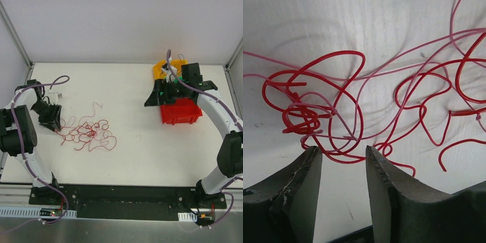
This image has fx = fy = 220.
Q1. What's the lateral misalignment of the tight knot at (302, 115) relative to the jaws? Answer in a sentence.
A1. It's 1.1 in left.

